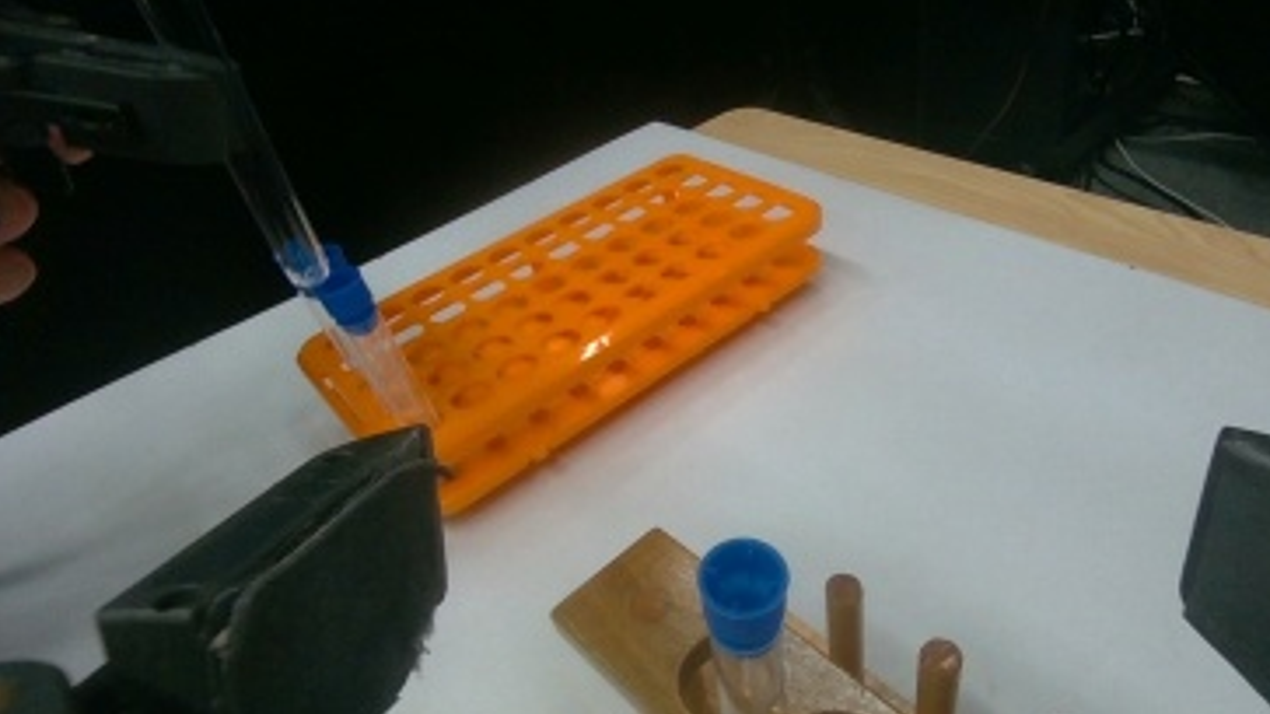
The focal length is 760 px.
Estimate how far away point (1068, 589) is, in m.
0.262
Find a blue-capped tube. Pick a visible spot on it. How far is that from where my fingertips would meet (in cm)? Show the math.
Where the fingertips would meet: pixel (793, 456), depth ~ 11.2 cm
Blue-capped tube: pixel (743, 568), depth ~ 13.8 cm
Ahead = object depth - fingertip depth = 13.8 - 11.2 = 2.6 cm
Right of the fingertips ~ -0.7 cm
Down from the fingertips ~ 2.2 cm
Straight-line distance = sqrt(ahead**2 + right**2 + down**2) = sqrt(2.6**2 + (-0.7)**2 + 2.2**2) = 3.5 cm
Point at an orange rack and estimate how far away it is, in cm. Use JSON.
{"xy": [540, 330], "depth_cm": 34.3}
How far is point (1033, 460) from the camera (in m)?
0.307
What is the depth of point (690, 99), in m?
1.497
